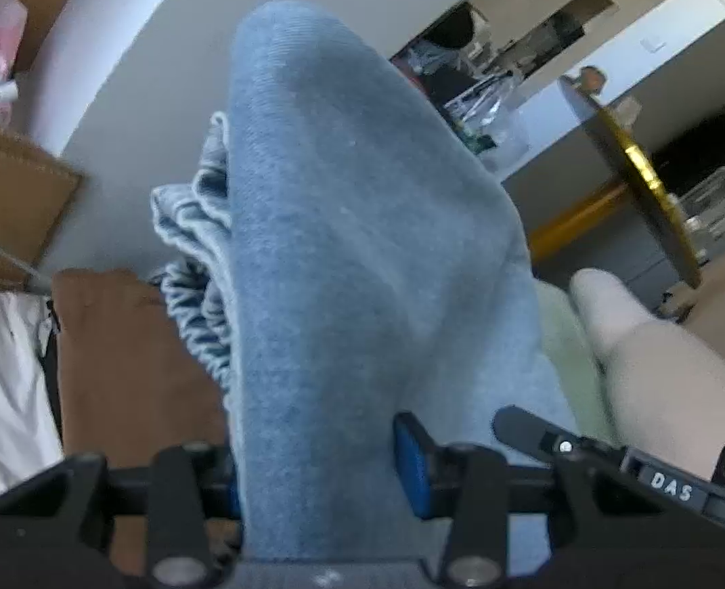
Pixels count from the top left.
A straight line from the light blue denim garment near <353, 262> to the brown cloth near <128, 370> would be 15.3 in long.
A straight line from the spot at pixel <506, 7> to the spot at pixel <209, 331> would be 124.2 in long.
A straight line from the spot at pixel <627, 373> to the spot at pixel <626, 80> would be 65.5 in long.
